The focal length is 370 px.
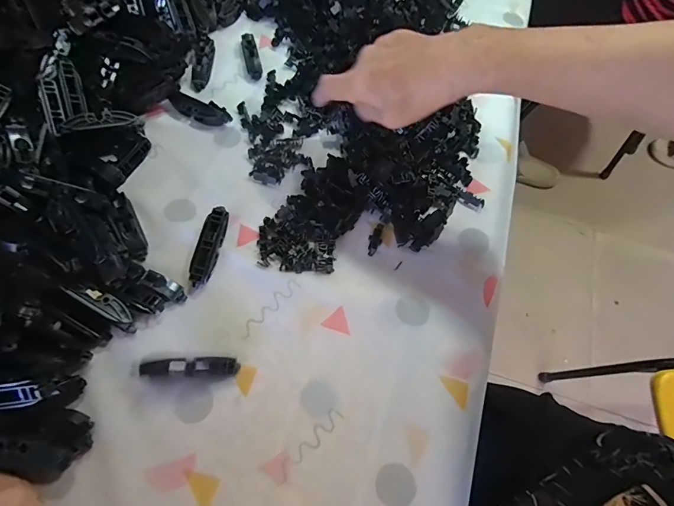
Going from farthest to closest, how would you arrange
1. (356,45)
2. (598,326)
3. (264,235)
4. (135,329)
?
1. (598,326)
2. (356,45)
3. (264,235)
4. (135,329)

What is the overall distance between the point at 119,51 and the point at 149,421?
411mm

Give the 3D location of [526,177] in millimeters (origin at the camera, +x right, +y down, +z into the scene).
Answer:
(564, -224, 1115)

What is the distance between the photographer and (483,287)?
38.0cm

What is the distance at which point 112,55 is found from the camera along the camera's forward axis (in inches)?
17.47

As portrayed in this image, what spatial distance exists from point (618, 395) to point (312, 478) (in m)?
0.890

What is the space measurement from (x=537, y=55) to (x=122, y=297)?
377mm

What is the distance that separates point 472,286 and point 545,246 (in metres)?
0.810

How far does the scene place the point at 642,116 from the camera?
25.8cm

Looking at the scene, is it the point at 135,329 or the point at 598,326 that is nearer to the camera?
the point at 135,329

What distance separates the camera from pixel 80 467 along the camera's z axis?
0.298m

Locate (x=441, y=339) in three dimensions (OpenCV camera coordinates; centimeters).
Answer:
(9.6, 7.9, 34.6)

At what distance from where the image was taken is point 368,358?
34.5cm

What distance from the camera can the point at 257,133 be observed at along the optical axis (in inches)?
17.17

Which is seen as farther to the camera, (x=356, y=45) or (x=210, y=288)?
(x=356, y=45)

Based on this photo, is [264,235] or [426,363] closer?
[426,363]

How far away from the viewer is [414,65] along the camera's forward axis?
28.7 centimetres

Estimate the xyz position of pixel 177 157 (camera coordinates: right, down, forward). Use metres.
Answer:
(-0.179, -0.107, 0.420)

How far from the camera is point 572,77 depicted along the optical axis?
0.251m

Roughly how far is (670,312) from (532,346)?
387mm

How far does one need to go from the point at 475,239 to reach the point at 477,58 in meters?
0.189

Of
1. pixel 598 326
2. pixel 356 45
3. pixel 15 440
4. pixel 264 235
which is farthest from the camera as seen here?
pixel 598 326

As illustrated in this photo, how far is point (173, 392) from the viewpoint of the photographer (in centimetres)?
32.0
